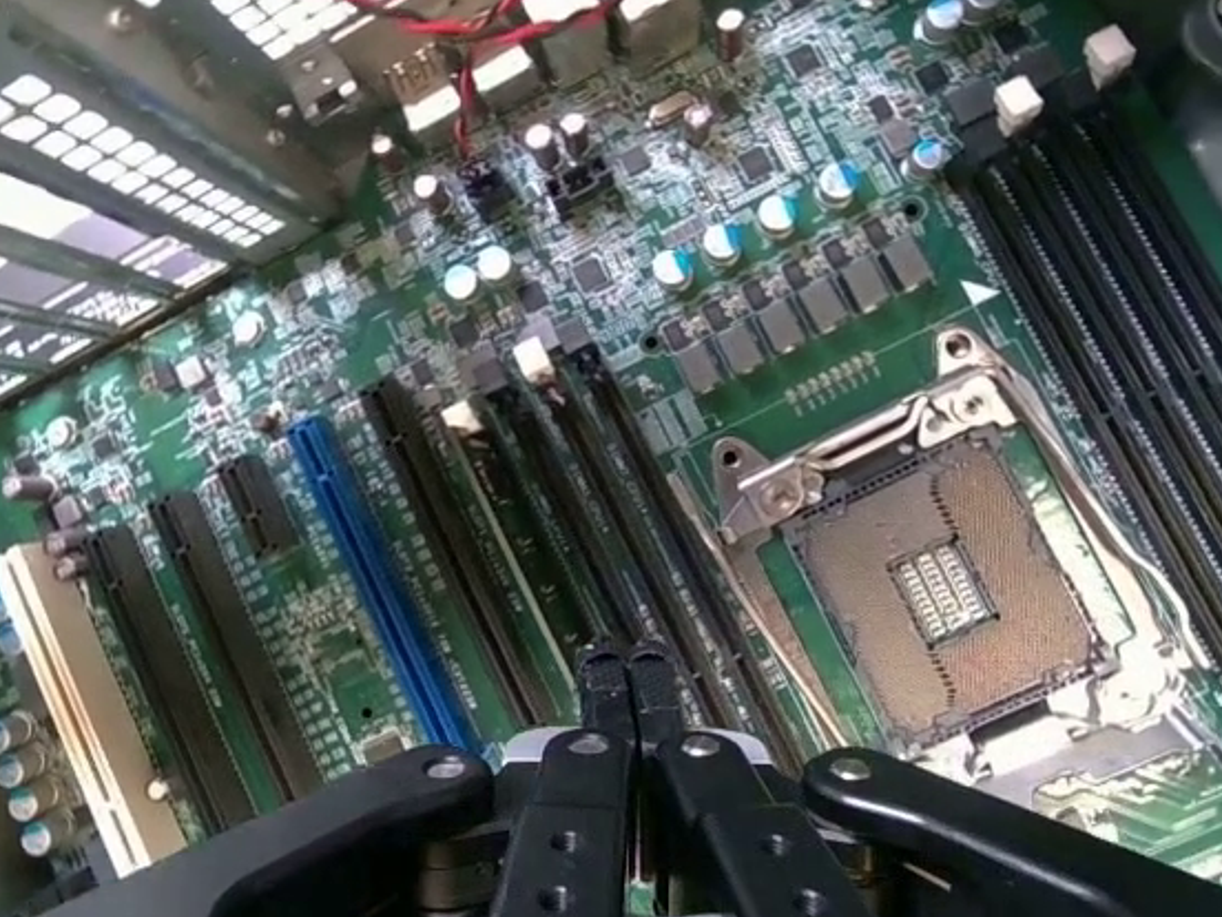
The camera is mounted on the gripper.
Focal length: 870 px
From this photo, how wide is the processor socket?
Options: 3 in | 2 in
2 in
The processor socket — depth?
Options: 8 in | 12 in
8 in
